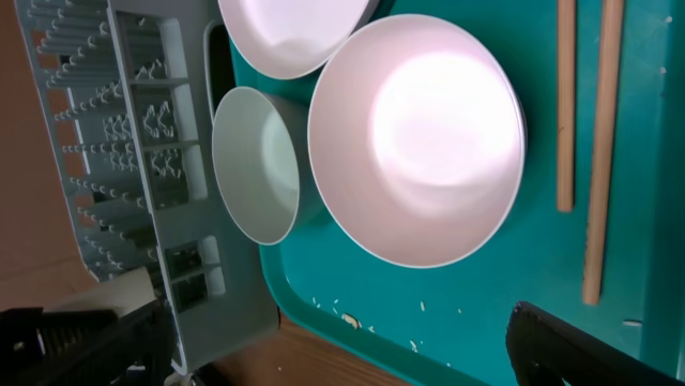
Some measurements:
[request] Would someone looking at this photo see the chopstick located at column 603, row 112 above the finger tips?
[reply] Yes.
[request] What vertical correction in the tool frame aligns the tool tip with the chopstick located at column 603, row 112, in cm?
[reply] Go 4.2 centimeters up.
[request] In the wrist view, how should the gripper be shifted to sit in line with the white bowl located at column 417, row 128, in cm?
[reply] Move the gripper 4.5 centimeters to the right and 2.0 centimeters up.
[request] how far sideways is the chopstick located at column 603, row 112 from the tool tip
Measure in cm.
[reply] 10.9 centimeters to the right, roughly.
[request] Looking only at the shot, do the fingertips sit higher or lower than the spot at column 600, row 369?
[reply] In the shot, the fingertips appear higher than the spot at column 600, row 369.
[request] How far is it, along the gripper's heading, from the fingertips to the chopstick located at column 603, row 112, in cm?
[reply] About 7.3 centimeters along the axis.
